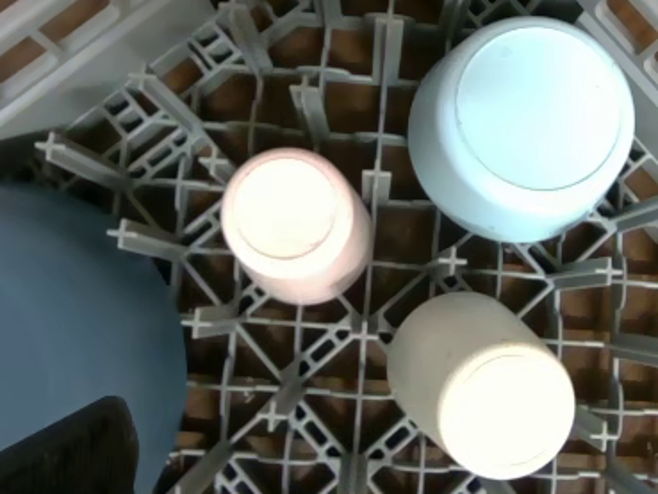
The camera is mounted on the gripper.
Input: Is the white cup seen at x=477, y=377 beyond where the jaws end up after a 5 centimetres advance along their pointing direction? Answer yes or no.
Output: Yes.
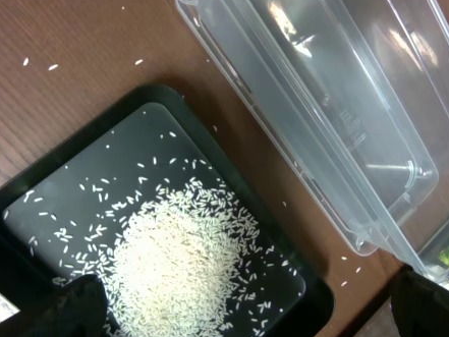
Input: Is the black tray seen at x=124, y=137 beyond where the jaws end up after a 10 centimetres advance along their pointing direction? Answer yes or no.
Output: Yes.
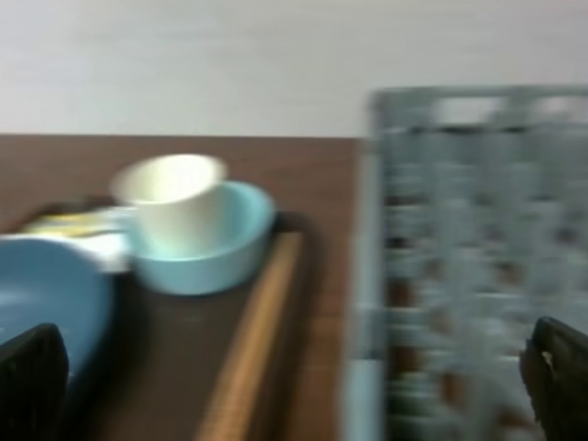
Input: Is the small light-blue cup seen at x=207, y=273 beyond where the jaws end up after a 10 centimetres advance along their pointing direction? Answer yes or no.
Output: Yes.
